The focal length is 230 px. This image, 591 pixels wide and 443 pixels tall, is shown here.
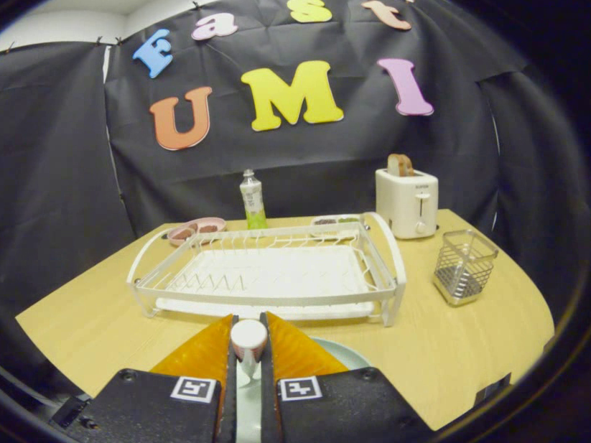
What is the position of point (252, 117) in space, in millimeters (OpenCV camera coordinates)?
(-147, -458, 790)

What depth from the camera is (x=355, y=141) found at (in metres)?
0.789

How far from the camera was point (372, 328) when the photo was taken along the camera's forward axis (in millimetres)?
280

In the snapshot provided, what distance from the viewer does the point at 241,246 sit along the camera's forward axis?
0.592m

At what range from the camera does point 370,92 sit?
0.721 meters

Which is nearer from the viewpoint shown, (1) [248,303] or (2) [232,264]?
(1) [248,303]

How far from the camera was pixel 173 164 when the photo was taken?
861 millimetres

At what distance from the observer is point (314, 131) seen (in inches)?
31.35

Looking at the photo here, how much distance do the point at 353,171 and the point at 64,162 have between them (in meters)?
1.177

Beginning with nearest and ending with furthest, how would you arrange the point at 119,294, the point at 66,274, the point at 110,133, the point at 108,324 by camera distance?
the point at 108,324 → the point at 119,294 → the point at 66,274 → the point at 110,133

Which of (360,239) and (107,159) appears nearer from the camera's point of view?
(360,239)

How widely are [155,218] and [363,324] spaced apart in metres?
1.004

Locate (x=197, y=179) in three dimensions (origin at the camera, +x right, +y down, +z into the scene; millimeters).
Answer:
(-399, -201, 878)

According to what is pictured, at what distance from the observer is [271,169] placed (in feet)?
2.780

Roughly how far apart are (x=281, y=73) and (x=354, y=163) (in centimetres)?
49.2

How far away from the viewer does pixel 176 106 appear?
77.8 centimetres

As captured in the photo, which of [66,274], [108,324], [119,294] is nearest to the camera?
[108,324]

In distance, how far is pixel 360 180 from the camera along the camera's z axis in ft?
2.733

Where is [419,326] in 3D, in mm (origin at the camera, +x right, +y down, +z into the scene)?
(187, 166, 263)

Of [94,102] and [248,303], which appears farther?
[94,102]

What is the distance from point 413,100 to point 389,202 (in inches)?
21.65

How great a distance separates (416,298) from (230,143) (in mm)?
833

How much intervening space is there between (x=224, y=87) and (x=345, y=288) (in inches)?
35.98
